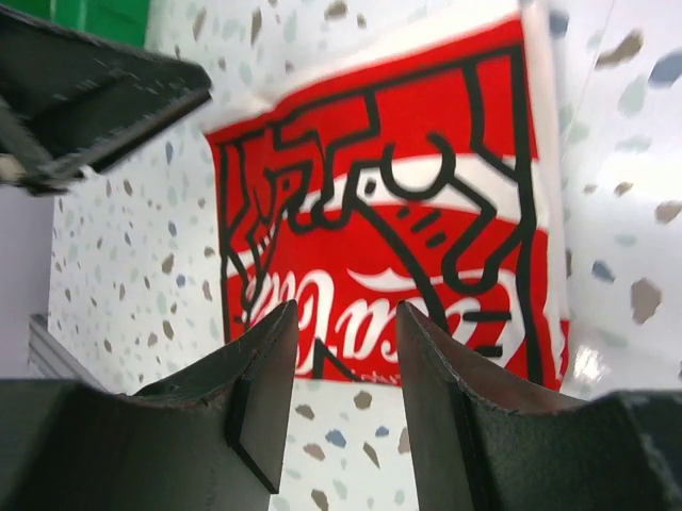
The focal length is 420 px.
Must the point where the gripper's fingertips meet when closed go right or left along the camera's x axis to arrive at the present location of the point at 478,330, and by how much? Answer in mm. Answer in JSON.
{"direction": "right", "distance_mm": 63}

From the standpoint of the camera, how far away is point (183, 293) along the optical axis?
0.403 meters

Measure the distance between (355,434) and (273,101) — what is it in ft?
0.793

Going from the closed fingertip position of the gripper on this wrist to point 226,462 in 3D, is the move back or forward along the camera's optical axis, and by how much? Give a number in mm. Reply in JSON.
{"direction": "back", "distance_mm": 83}

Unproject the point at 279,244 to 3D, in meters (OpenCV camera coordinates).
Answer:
(-0.046, -0.012, 0.275)

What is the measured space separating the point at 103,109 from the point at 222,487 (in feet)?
0.577

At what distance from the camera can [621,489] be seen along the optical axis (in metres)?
0.033

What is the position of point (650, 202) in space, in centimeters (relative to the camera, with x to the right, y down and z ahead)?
(13.8, -2.7, 19.0)

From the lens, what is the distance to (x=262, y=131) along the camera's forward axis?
0.301 meters

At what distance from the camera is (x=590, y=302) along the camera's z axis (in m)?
0.207

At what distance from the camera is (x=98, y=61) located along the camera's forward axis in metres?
0.179

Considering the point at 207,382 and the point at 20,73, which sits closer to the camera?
the point at 207,382

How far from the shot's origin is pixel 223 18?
1.130 ft

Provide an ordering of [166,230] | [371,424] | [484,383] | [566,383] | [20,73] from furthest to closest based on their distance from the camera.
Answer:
[166,230], [371,424], [566,383], [20,73], [484,383]

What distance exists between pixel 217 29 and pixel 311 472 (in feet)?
1.211

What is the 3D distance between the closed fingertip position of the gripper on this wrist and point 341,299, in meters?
0.086

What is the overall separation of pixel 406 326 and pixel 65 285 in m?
0.589

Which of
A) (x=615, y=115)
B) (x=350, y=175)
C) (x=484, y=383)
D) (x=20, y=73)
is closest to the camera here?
(x=484, y=383)

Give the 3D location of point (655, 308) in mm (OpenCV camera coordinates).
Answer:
(142, 21, 192)

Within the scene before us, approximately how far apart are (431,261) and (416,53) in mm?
110

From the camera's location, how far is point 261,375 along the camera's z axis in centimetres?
9.0

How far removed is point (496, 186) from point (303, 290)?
0.123 m

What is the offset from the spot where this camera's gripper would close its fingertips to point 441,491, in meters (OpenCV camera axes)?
(0.019, 0.026, -0.071)

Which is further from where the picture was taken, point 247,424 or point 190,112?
point 190,112

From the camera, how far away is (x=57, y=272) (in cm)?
57.2

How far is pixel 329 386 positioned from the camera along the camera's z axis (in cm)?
30.7

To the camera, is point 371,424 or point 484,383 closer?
point 484,383
